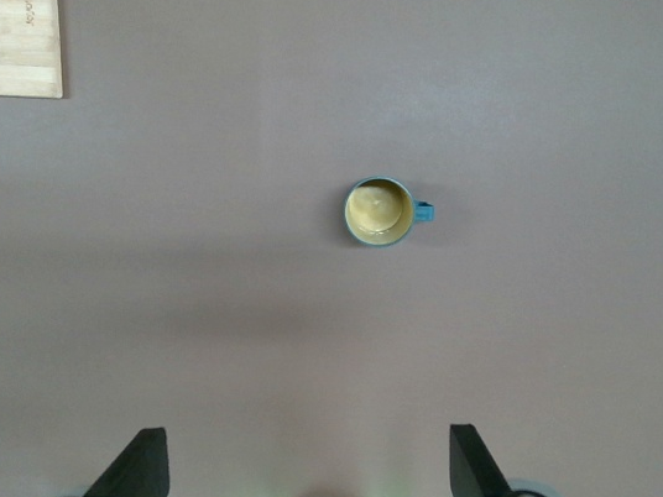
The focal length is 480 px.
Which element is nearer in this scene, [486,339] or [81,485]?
[486,339]

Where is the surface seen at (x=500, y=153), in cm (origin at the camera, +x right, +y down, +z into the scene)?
(21.9, -12.2, 61.7)

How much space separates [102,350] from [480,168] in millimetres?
592

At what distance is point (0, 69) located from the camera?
2.074 ft

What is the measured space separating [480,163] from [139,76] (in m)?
0.458

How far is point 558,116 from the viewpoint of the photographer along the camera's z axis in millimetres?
605

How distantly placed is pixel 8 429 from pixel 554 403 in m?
0.820

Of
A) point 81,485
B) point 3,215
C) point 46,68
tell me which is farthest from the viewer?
point 81,485

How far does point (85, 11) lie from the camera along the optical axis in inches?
24.34

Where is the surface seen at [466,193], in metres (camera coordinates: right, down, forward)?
(0.178, -0.072, 0.629)

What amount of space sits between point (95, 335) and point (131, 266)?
12.1cm

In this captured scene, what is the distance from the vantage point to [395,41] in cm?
60.2

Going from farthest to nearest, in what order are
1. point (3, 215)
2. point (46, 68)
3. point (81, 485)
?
point (81, 485), point (3, 215), point (46, 68)

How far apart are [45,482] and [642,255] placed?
94.4 centimetres

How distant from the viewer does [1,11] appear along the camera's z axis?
0.620m

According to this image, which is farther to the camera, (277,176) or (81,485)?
(81,485)

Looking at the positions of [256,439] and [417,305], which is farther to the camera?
[256,439]

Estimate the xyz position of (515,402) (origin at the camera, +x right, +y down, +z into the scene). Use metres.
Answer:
(0.264, 0.222, 0.675)

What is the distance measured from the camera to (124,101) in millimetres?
635

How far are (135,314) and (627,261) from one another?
2.247ft

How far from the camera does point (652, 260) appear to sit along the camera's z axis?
0.628 metres

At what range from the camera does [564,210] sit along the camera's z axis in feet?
2.050

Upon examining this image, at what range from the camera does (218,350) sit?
2.257 ft
